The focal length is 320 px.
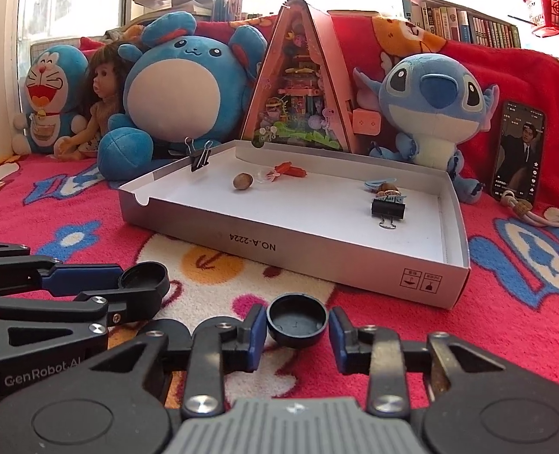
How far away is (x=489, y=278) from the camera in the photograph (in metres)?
0.223

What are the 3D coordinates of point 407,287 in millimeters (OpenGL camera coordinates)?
(84, -40, -198)

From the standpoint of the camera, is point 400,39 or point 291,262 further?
point 400,39

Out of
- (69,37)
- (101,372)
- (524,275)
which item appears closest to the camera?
(101,372)

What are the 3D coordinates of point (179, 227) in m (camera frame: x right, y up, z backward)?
(-0.083, 0.000, -0.258)

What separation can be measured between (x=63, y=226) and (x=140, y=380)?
0.299 meters

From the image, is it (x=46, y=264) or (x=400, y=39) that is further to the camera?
(x=400, y=39)

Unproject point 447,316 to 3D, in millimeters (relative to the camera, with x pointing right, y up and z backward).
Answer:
(113, -61, -189)

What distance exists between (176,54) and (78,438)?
48.3 cm

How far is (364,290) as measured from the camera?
8.45 inches

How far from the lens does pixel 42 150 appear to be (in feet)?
1.804

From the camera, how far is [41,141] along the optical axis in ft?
1.755

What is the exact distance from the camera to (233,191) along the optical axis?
359 millimetres

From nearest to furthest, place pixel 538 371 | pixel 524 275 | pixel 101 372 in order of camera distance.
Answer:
pixel 101 372
pixel 538 371
pixel 524 275

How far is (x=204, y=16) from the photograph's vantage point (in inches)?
19.83

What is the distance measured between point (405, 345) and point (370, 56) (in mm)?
483

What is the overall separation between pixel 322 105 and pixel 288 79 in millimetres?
63

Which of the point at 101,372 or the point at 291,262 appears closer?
the point at 101,372

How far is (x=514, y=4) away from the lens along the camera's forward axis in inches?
15.64

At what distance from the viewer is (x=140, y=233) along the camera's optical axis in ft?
0.912

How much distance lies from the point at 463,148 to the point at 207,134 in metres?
0.387

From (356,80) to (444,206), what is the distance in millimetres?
242

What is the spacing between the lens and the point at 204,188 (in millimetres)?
364
